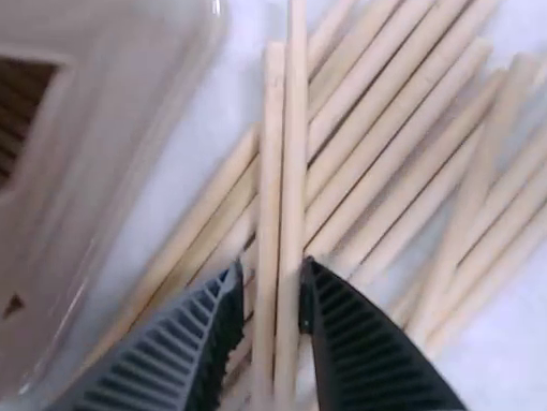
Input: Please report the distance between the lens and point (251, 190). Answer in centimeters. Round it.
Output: 12 cm
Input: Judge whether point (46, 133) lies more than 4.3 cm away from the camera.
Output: Yep
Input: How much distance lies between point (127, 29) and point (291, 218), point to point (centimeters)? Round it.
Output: 6 cm
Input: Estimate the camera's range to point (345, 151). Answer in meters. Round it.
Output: 0.12 m
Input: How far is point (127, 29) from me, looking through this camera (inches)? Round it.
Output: 3 in
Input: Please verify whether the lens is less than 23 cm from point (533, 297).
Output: Yep
